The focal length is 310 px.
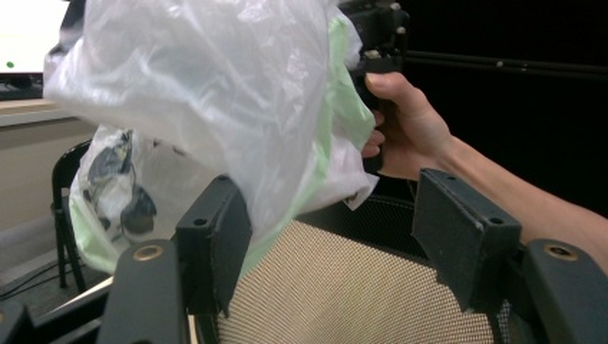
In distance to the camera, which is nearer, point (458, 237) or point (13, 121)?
point (458, 237)

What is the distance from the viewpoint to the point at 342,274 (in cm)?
59.5

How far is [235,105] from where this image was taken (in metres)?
0.09

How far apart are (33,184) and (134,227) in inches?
65.40

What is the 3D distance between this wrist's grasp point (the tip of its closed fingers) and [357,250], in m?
0.58

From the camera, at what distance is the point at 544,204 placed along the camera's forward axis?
0.29 m

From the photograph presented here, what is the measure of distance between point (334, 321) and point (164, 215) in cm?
46.3

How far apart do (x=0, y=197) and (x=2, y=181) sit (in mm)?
67

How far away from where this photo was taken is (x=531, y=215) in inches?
11.55

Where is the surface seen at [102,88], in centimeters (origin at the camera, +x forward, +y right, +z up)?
(8.8, -5.8, 2.4)

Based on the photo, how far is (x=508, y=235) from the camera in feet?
0.26

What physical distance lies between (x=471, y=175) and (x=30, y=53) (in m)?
1.86

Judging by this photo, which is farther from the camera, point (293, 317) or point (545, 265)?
point (293, 317)

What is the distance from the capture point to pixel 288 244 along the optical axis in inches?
26.21

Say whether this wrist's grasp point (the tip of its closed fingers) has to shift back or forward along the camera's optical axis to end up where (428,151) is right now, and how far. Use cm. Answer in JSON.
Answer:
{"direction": "forward", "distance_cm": 17.6}

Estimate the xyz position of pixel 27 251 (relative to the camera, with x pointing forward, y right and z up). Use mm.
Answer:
(1391, -1244, -357)

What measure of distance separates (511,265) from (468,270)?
11 mm

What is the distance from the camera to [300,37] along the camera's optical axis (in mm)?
94

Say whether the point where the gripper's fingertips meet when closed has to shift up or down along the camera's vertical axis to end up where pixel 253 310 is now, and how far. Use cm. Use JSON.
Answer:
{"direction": "down", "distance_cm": 21.7}

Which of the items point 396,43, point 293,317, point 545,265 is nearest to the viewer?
point 545,265

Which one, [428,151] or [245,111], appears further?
[428,151]

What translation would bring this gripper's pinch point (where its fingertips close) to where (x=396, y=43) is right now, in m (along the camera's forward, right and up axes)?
(0.151, 0.069, 0.117)

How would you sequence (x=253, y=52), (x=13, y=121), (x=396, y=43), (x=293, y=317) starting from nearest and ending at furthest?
(x=253, y=52)
(x=396, y=43)
(x=293, y=317)
(x=13, y=121)

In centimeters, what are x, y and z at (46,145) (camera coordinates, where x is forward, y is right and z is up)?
(133.2, -111.2, 11.6)

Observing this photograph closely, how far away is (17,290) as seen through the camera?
52.12 inches

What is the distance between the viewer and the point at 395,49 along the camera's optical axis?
26.8 cm

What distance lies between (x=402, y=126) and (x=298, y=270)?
0.40 meters
